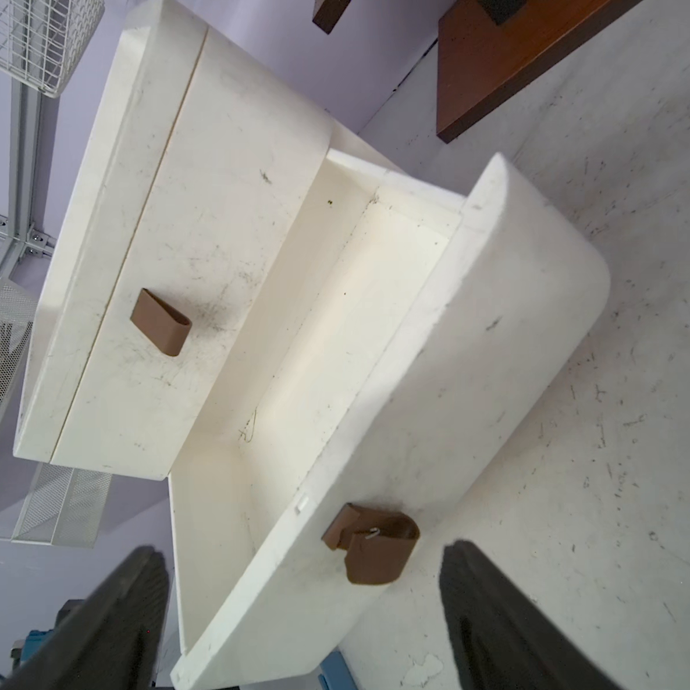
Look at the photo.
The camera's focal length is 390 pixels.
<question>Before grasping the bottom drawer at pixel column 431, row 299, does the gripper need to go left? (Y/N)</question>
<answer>N.</answer>
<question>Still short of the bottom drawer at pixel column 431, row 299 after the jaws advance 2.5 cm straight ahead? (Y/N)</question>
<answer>Y.</answer>
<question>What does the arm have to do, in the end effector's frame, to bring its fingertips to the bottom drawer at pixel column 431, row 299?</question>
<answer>4.3 cm right / 4.1 cm up / 6.2 cm forward.</answer>
